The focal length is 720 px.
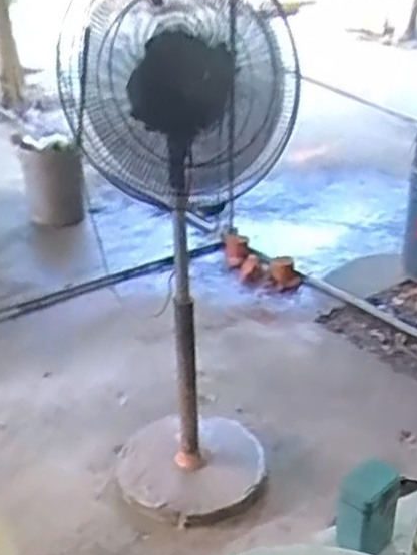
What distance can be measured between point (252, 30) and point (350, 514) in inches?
36.53

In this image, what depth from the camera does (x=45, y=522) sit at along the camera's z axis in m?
1.92

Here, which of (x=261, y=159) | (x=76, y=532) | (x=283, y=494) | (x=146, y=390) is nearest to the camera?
(x=261, y=159)

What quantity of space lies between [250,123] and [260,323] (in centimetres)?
136.4

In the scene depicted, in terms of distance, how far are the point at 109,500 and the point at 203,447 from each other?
12.30 inches

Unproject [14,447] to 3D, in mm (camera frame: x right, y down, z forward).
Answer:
(-568, 497, 2055)

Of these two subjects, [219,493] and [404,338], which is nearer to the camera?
[219,493]

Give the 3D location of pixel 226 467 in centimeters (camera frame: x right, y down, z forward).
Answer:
(5.1, 55.0, 202.6)

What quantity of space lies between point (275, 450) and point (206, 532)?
384 millimetres

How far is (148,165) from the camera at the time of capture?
151.3 centimetres

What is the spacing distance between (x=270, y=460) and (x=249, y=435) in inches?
3.89

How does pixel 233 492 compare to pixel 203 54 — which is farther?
pixel 233 492

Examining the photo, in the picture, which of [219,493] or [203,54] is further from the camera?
[219,493]

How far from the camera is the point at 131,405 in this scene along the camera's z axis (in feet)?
7.68

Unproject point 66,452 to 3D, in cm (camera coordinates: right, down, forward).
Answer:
(-42.2, 52.0, 208.6)

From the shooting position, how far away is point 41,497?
1.98 meters

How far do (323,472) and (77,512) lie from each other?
74.6cm

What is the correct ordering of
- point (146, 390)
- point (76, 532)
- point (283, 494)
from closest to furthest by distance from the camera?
point (76, 532) < point (283, 494) < point (146, 390)

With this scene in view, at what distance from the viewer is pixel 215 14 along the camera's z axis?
1.44 metres

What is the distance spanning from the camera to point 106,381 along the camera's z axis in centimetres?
243.6

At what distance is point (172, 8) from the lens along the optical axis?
5.115 feet

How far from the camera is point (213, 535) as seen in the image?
1844 mm

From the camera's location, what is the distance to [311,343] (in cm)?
264.4
